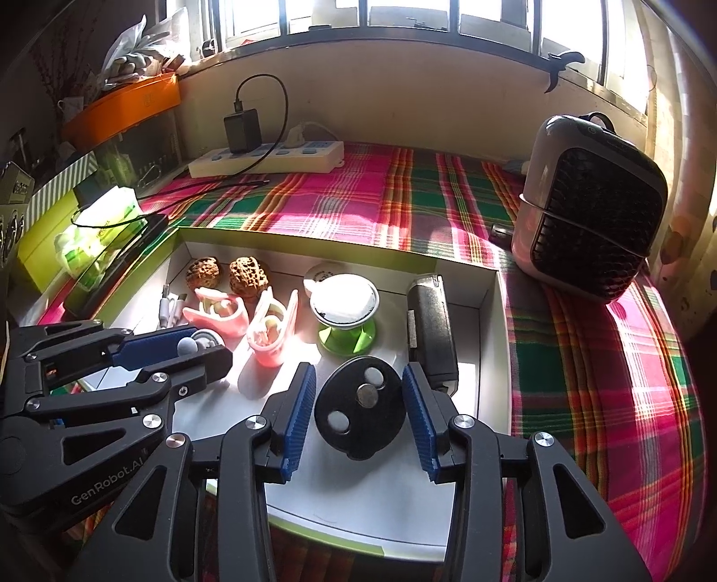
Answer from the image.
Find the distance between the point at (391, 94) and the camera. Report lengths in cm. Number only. 34.6
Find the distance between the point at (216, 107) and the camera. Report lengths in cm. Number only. 38.9
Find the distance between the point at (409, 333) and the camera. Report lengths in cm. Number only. 13.5
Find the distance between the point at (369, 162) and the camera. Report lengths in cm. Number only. 35.4
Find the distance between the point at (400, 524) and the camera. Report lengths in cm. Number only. 8.9
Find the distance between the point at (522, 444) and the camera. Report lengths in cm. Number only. 6.6
